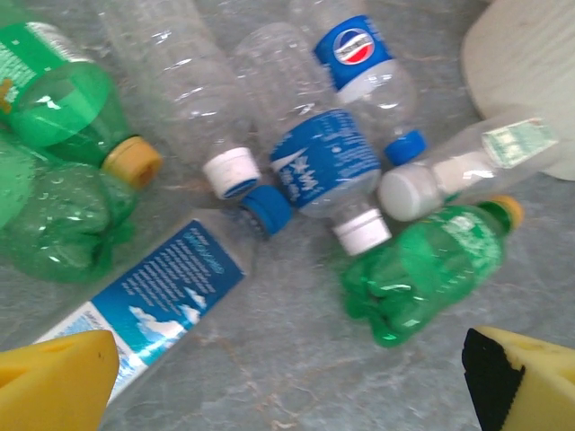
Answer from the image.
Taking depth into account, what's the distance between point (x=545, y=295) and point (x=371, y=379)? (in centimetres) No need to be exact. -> Looks like 19 cm.
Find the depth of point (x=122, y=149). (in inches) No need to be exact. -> 8 in or so.
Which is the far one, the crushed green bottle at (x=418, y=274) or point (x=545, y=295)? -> Probably point (x=545, y=295).
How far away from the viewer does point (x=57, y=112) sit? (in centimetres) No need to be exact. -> I'd say 18 cm.
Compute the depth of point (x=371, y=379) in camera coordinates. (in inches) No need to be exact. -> Roughly 9 in from the viewpoint.
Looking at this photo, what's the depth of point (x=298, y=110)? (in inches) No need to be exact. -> I'd say 9 in.
